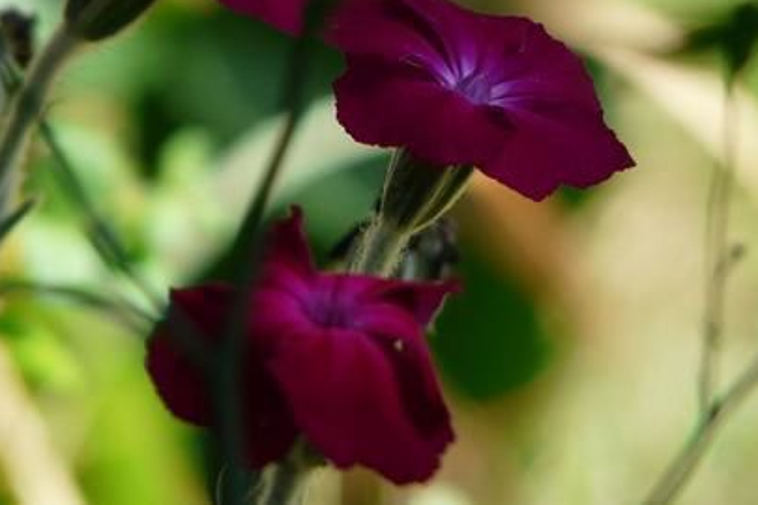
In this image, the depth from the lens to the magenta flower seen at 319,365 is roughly 28.4 cm.
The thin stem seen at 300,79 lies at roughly 25.3 cm from the camera.
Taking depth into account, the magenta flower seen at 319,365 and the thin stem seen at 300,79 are 4.0 cm apart.
